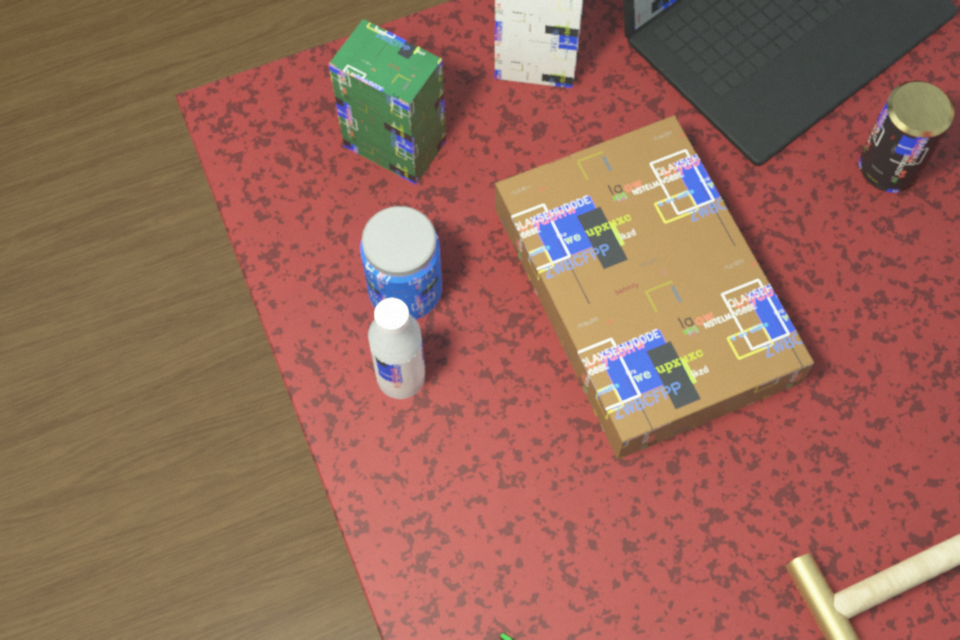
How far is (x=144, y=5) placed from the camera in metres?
2.695

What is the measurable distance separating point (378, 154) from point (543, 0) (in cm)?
23.8

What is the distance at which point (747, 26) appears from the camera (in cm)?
154.8

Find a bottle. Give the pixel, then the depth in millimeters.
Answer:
[397, 350], 1279 millimeters

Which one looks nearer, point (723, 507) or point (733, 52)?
point (723, 507)

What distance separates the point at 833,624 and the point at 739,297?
0.324 m

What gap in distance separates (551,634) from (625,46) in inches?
26.03

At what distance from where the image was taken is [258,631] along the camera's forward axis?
2.213m

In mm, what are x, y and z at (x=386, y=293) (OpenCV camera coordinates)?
(-92, -26, 1358)

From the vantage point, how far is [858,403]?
138.3 cm

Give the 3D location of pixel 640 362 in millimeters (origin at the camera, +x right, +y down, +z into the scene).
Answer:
(155, 41, 1341)

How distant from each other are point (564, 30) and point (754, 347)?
38.3 cm

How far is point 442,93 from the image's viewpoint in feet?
4.630

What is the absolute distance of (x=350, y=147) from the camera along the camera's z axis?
4.903 ft

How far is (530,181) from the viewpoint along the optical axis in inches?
55.93

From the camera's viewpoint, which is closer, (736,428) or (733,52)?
(736,428)

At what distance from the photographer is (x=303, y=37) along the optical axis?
266.4 cm

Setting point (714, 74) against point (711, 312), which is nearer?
point (711, 312)

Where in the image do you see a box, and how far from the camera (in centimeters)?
(389, 100), 135.1 centimeters
